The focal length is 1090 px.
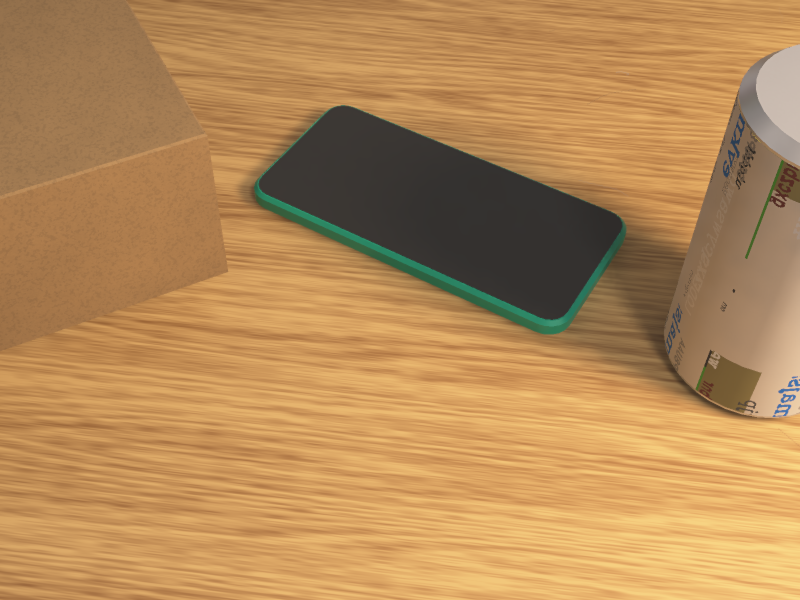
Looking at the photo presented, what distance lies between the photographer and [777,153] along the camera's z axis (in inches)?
12.38

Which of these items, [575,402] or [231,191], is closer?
[575,402]

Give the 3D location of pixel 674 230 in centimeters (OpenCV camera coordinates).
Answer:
(11.6, -2.9, 45.9)

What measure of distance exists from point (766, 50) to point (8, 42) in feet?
1.167

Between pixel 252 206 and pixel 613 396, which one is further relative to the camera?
pixel 252 206

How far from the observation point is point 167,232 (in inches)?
16.05

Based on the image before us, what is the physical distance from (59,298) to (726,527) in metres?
0.252

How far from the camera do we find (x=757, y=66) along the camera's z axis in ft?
1.105

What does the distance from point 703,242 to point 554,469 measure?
3.67 inches

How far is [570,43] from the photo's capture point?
0.543m

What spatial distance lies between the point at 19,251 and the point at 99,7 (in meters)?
0.112

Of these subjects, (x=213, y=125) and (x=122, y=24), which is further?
(x=213, y=125)

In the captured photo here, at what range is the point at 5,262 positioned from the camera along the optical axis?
38.1 cm

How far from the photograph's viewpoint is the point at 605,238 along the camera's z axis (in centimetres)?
44.4

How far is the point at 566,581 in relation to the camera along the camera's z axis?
1.160ft

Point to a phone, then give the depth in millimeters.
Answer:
(445, 217), 450 millimeters

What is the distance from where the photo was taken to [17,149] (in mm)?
377

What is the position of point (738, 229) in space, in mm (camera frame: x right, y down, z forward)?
(106, -22, 342)
